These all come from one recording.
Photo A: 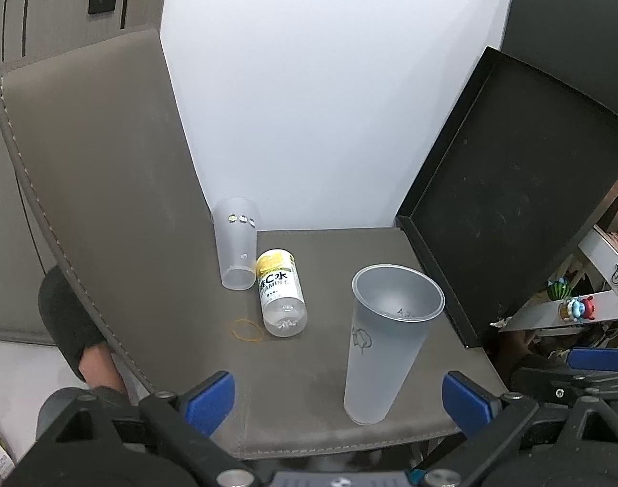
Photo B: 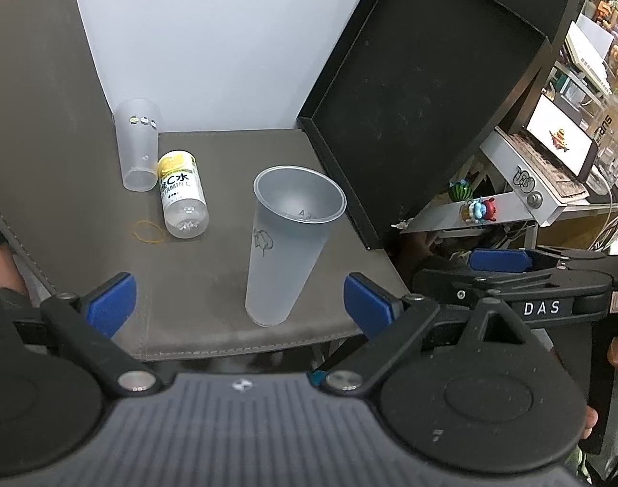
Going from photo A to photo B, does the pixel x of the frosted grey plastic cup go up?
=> no
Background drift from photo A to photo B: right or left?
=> left
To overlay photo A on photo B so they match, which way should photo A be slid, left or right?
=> left
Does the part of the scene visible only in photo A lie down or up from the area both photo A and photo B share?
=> up
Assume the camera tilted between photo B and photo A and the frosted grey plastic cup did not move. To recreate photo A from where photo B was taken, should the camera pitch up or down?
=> up
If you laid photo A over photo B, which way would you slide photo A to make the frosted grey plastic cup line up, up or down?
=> up
